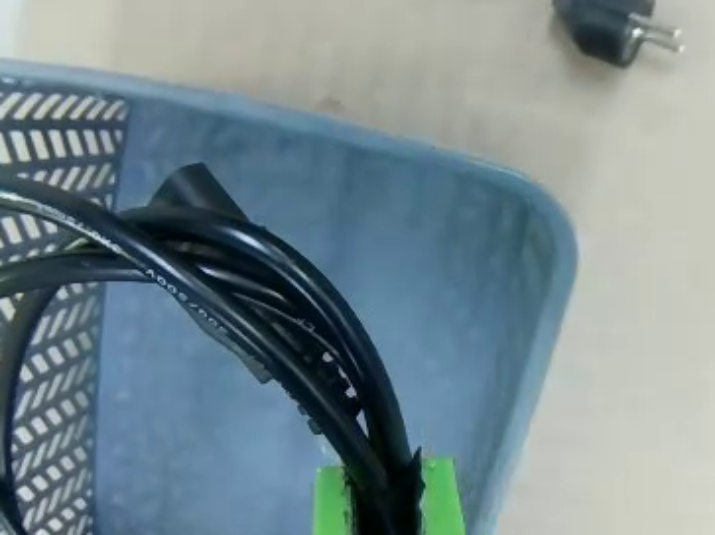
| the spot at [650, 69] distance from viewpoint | 27.9 cm. |
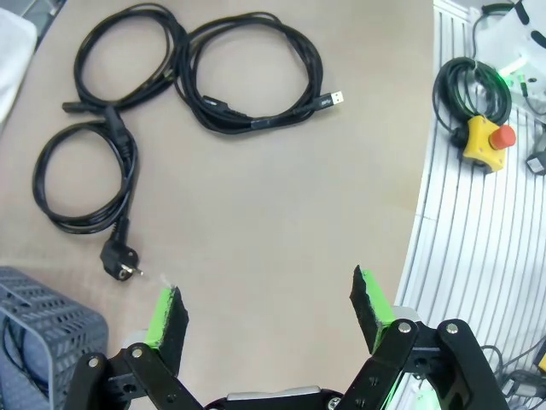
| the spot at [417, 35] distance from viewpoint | 35.3 cm. |
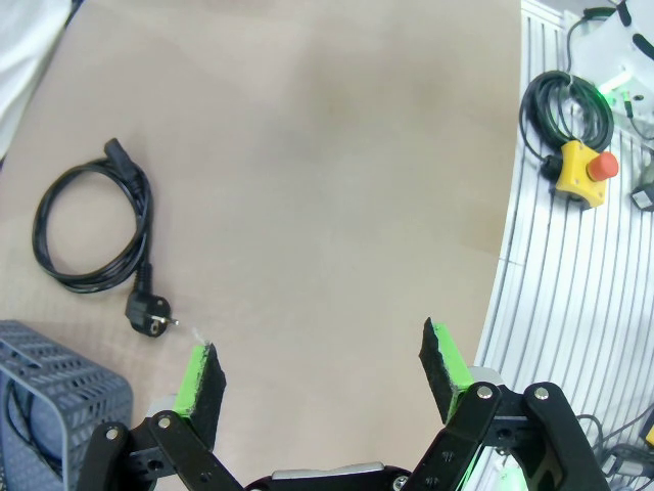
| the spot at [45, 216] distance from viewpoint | 32.7 cm. |
